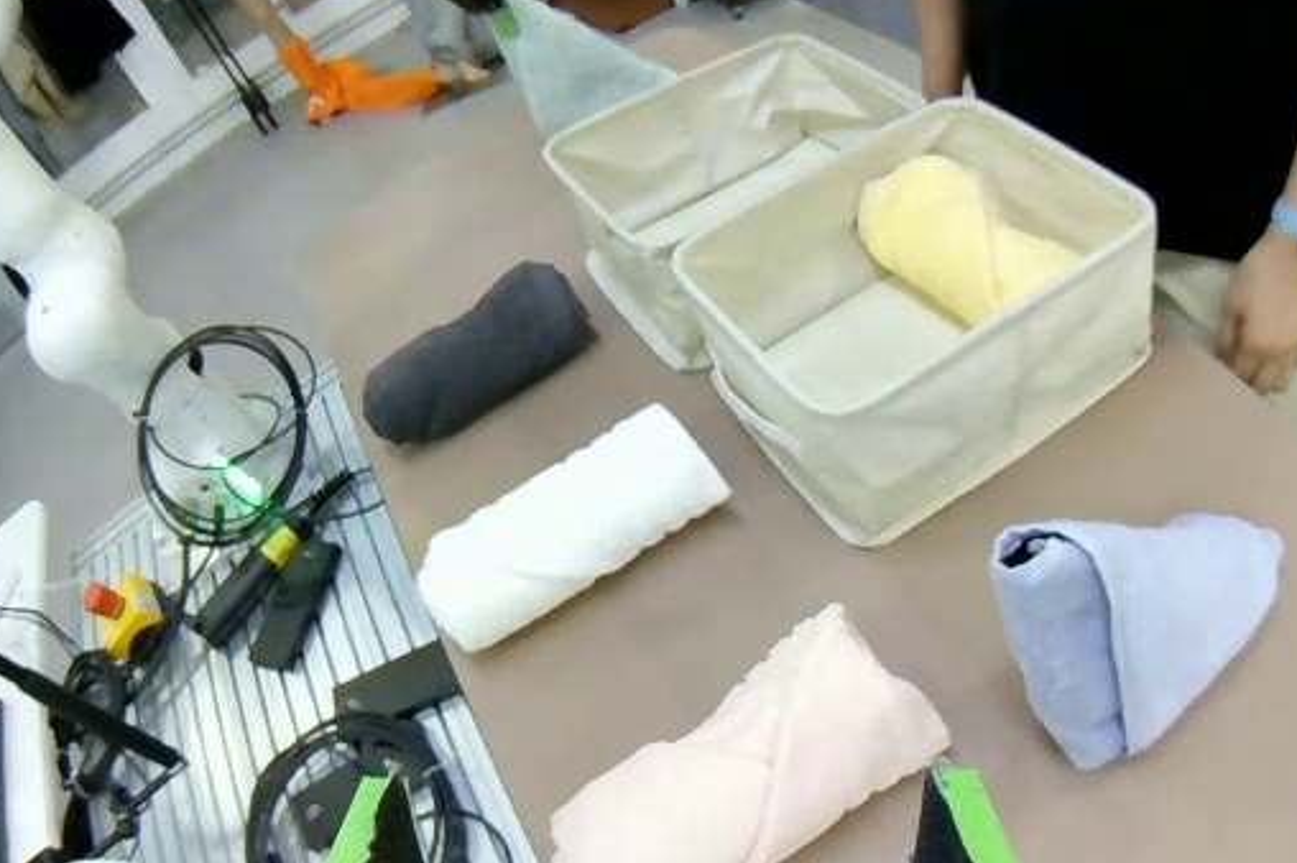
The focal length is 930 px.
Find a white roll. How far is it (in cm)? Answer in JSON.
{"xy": [578, 522], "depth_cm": 61.6}
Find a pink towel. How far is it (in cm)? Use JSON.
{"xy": [820, 728], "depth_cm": 47.4}
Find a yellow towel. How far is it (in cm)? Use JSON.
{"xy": [928, 223], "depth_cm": 64.9}
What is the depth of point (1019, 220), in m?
0.669
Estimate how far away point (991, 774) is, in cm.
50.7
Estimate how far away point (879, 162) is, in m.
0.672
